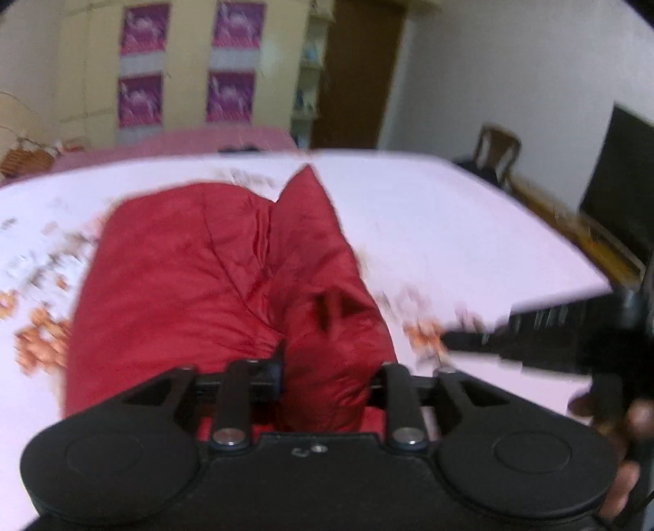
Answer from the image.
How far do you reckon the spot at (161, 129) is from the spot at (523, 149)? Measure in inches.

About 113.5 inches.

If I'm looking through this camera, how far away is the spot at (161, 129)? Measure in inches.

About 79.5 inches.

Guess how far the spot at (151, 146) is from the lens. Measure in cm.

About 147.1 centimetres.

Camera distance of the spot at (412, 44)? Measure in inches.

About 98.1 inches.

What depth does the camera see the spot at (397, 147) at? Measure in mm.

About 3153 millimetres.

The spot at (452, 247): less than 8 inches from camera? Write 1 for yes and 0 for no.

0

